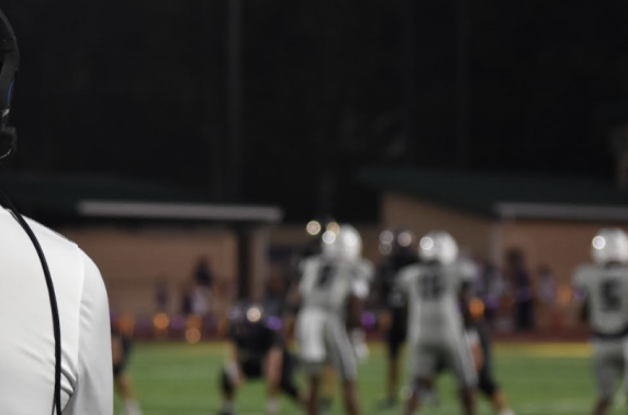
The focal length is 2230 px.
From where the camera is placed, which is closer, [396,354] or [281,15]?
[396,354]

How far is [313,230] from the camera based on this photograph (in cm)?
2481

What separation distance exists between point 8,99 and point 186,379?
27913mm

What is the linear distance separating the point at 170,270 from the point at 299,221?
65.5ft

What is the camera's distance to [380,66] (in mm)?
73034

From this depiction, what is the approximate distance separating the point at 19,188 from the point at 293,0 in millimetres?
20617

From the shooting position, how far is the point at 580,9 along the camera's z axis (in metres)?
73.2

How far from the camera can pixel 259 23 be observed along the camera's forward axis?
70.9m

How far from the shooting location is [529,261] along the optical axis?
175ft

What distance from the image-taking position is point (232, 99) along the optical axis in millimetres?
52184

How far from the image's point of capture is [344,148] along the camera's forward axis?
74.7 meters

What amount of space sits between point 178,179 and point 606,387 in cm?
5299

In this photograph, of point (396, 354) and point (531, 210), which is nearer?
point (396, 354)

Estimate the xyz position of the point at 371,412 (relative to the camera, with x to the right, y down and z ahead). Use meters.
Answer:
(0.65, 2.30, 25.06)

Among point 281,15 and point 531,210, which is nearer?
point 531,210

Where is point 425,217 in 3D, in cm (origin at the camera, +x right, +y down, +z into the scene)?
(271, 26, 5450)

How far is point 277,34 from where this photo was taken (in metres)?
71.2

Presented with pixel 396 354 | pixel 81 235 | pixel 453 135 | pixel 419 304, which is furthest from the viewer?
pixel 453 135

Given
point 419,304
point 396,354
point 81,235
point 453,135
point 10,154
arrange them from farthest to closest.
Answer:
1. point 453,135
2. point 81,235
3. point 396,354
4. point 419,304
5. point 10,154

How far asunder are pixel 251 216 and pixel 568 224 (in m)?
7.65

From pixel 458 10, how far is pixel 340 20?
8419 mm

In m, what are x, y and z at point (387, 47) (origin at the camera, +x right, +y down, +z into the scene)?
(2.37, -5.19, 72.87)

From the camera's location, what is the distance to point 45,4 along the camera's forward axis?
6784 cm
